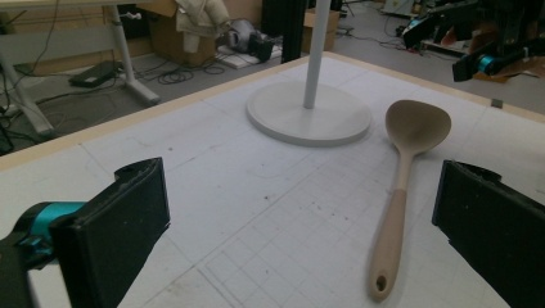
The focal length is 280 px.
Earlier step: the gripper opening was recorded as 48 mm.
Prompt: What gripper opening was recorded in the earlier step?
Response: The recorded gripper opening was 48 mm.

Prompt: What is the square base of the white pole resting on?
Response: The base is round, and it rests on the table.

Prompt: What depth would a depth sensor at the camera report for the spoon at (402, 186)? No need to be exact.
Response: 331 mm.

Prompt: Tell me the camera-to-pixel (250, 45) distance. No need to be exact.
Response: 2616 mm.

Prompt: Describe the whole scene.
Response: A beige ladle and a white pole on a round base stand out on a pale, marked tabletop with a light wooden edge. Black gripper jaws show at the left and right, and more black robotic hardware is at the upper right. Behind the table, the floor is cluttered with cables, cardboard boxes and other equipment.

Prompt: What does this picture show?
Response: It shows a robot gripper's view of a white work table holding a beige kitchen utensil and a pole with a round base, in a cluttered room.

